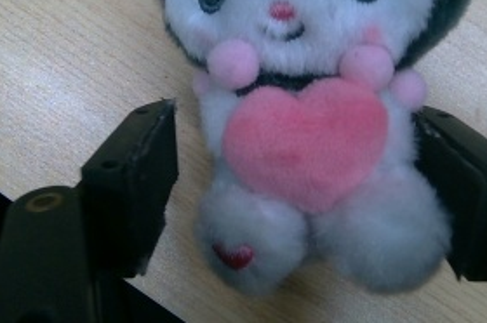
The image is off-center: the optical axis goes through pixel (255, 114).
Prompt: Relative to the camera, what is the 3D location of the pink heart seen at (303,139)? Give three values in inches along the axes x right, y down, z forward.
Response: (0.3, 0.2, 2.7)

